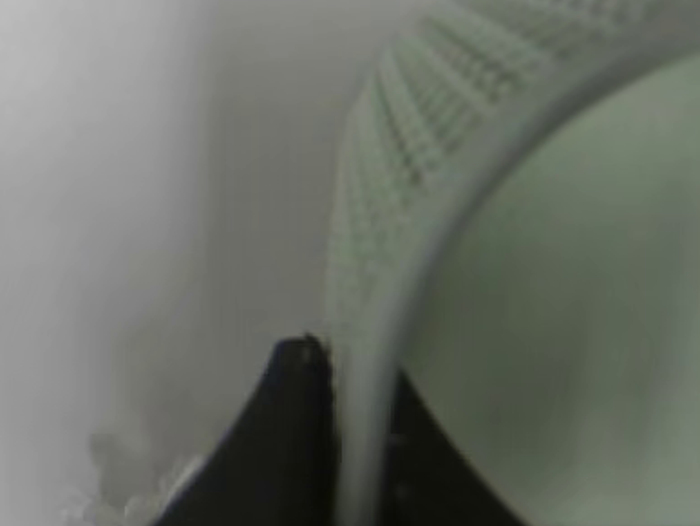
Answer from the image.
- Find the distance between the point at (666, 335) and the camera. (Unit: centimeters) Leave out the unit.
= 18.1
- When you look at this picture and think about how far things are from the camera, which would you say is nearer, the point at (170, 234) or the point at (409, 514)?
= point at (409, 514)
- What's the distance from my viewpoint to the point at (46, 11)? (Unit: centimeters) Leave out the unit.
= 16.9
- What depth would a depth sensor at the camera report for the point at (91, 118)? (Unit: centimeters) Leave out the unit.
= 18.0
- If I'm looking through this camera, how far away is the point at (2, 194)? (Unit: centimeters) Leave out the unit.
= 18.3
- What depth would a depth sensor at the camera report for the point at (628, 512)? (Unit: centimeters) Leave out the unit.
= 19.7
- How much distance lies between the point at (170, 234) and the point at (2, 194), point to point? (Unit: centimeters) Leave out the unit.
= 3.6
